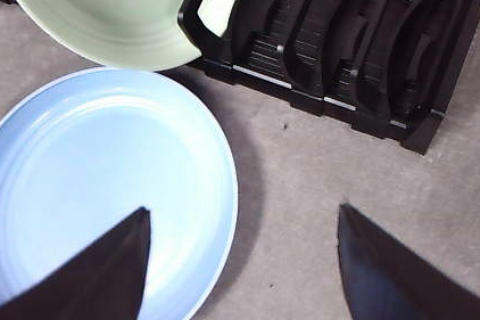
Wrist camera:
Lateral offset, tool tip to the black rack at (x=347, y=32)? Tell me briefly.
For the black rack at (x=347, y=32): 76 mm to the right.
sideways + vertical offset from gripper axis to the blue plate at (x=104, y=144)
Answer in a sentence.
The in-plane displacement from the gripper axis to the blue plate at (x=104, y=144) amounts to 102 mm to the left and 96 mm down.
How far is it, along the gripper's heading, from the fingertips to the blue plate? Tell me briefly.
Still 239 mm.
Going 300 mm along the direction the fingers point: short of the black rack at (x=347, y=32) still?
No
